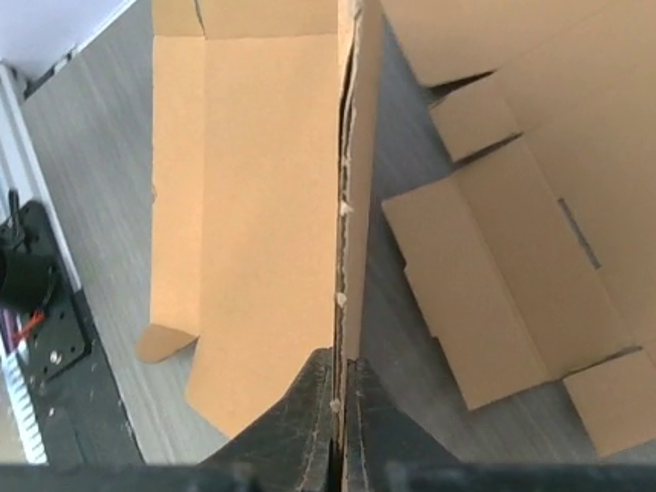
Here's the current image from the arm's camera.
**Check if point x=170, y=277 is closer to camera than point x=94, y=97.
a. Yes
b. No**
a

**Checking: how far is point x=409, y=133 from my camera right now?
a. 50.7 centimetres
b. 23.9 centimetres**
a

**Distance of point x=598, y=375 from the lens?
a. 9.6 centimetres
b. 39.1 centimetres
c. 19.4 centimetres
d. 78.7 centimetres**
b

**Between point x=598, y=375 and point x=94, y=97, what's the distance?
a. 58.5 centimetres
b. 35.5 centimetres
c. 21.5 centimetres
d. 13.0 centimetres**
a

